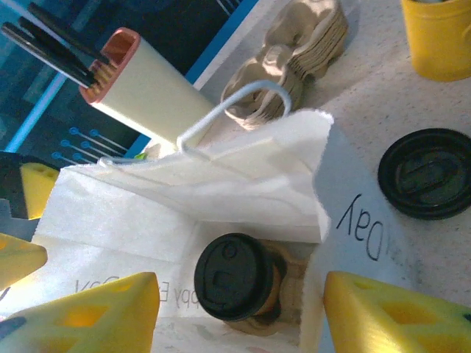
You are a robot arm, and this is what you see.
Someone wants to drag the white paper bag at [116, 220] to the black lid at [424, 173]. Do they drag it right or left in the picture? Right.
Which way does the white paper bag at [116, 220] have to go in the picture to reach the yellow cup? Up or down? Up.
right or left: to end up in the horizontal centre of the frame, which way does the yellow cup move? Left.
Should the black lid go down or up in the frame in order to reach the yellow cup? Up.
